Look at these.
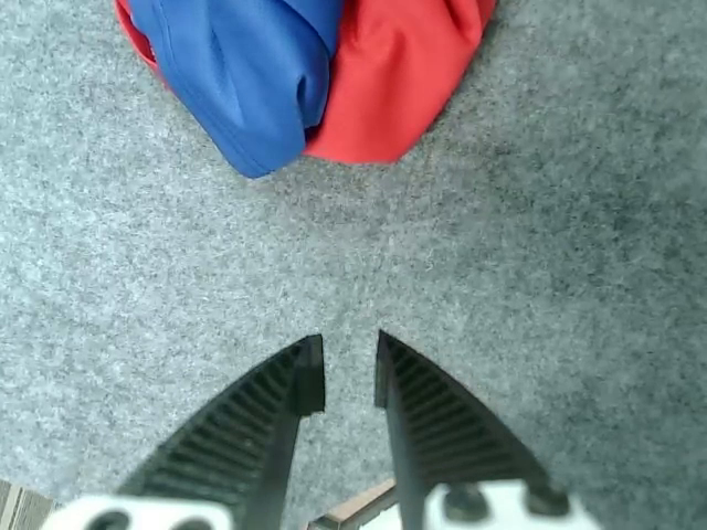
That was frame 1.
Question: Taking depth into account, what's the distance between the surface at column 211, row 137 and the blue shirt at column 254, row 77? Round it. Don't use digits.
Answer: Five centimetres.

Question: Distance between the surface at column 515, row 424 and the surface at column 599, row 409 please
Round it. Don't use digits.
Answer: Four centimetres.

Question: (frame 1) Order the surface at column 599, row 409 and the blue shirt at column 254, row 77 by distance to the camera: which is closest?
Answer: The blue shirt at column 254, row 77.

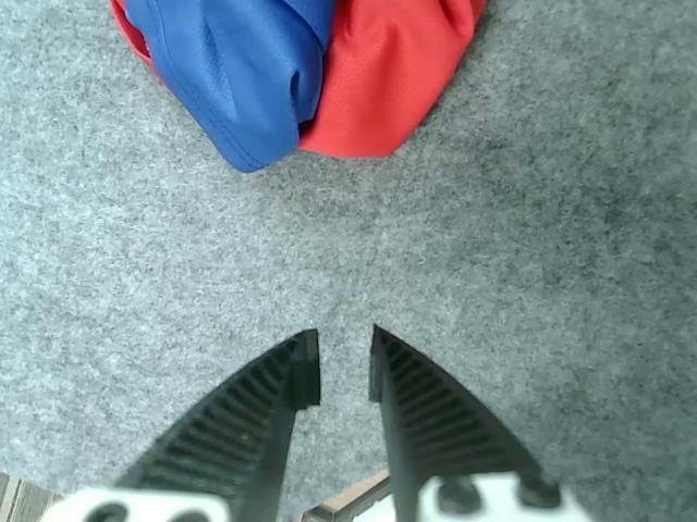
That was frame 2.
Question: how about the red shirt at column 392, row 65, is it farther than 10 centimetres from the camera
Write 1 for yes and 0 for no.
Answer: 1

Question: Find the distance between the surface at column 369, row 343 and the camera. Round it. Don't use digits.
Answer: Twenty-three centimetres.

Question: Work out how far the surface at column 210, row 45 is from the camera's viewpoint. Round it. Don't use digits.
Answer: Eighteen centimetres.

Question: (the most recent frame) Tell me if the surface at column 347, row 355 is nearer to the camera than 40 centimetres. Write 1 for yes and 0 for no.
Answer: 1

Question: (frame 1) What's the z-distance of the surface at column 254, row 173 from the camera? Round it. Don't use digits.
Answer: Twenty-one centimetres.

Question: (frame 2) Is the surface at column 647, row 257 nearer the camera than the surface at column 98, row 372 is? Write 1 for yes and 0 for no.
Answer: 1

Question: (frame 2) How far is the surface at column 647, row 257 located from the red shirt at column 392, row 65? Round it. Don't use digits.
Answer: Fourteen centimetres.

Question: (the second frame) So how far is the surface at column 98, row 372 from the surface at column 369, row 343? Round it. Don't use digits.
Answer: Fourteen centimetres.

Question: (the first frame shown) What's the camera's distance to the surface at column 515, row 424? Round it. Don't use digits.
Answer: Twenty-three centimetres.

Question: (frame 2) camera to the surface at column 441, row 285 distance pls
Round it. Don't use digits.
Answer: Twenty-two centimetres.

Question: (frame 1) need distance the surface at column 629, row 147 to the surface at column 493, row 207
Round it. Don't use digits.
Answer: Six centimetres.

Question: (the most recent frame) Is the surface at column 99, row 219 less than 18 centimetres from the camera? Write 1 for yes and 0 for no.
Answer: 0

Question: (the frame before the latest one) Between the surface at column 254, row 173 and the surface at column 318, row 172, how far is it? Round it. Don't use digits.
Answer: Three centimetres.

